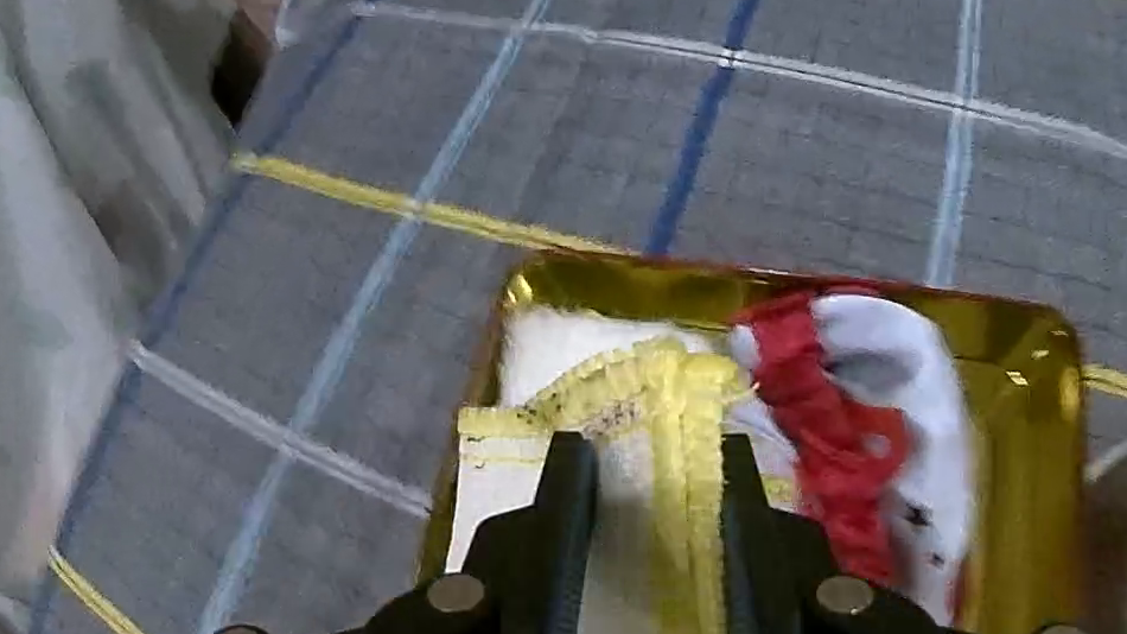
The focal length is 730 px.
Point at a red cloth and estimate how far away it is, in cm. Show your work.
Pixel: (847, 443)
Edges: (796, 455), (902, 412)
Apparent size = √((902 − 796)² + (455 − 412)²) = 114 px
Actual size ≈ 3.2 cm
Depth = focal length × actual size / apparent size = 730 × 3.2 / 114 = 20.5 cm
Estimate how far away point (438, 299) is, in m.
0.270
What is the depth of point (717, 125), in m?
0.291
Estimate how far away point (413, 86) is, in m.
0.328
